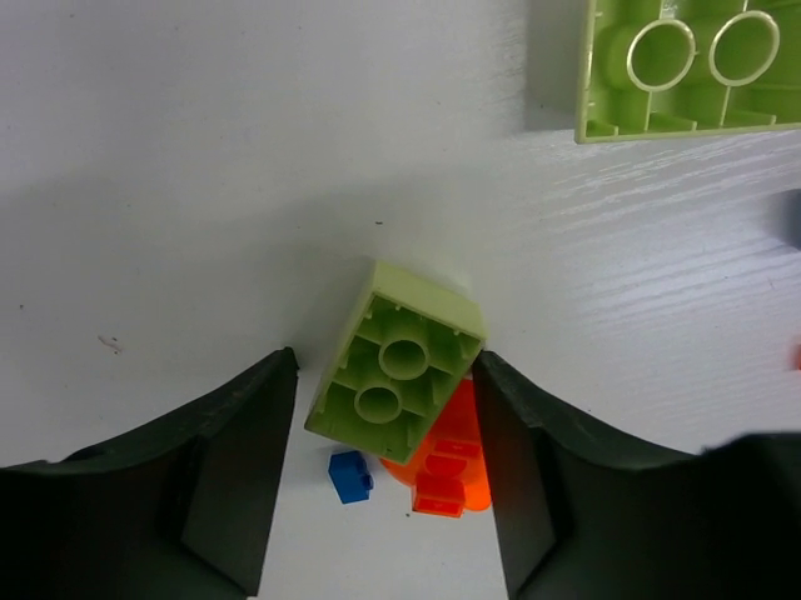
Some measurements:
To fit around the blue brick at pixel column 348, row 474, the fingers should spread 12mm.
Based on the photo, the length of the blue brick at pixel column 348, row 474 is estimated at 17mm.
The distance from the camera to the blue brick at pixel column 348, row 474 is 163mm.
